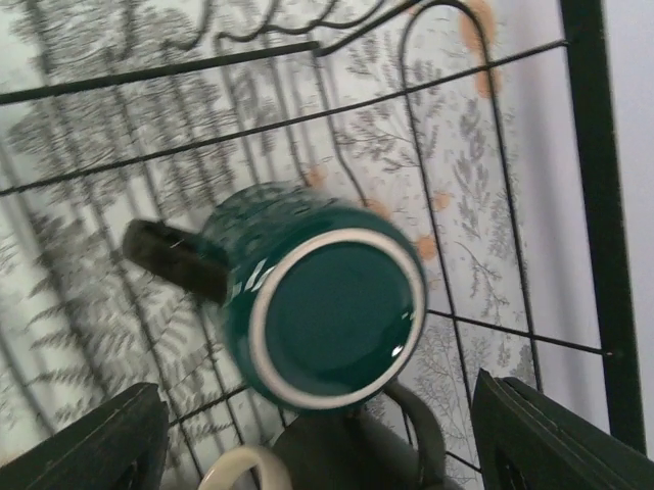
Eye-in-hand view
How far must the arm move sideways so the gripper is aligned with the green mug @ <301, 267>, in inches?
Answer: 0.4 to the left
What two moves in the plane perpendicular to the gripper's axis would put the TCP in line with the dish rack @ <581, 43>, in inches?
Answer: 3.5 to the right, 2.8 up
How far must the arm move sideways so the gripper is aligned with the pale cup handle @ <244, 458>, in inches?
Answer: 1.6 to the left
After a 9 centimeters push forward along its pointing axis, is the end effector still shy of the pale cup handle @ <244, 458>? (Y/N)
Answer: N.
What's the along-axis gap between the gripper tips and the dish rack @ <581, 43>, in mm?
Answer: 103
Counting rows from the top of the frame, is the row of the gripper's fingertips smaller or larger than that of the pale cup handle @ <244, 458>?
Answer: Smaller.
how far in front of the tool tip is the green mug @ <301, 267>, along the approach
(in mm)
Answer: 63
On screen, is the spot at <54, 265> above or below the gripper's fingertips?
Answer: Above.
